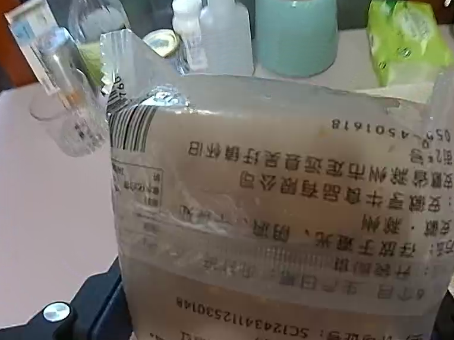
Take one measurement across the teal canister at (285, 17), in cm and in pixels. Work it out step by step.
Actual size ~ 9.9 cm
Endpoints: (255, 17), (336, 17)
Size in the image = 336 - 255 = 81 px
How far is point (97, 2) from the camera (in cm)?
36.8
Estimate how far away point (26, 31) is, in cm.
41.6
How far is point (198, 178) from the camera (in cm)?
7.2
